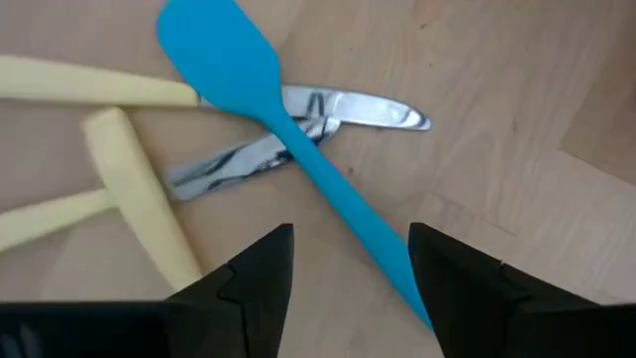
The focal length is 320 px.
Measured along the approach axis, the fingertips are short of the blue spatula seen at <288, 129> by 5.2 centimetres.
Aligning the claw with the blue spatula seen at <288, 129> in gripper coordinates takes 2.5 centimetres to the left and 2.6 centimetres up.
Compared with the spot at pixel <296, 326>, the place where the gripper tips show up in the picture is higher.
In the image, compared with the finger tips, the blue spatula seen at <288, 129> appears higher.
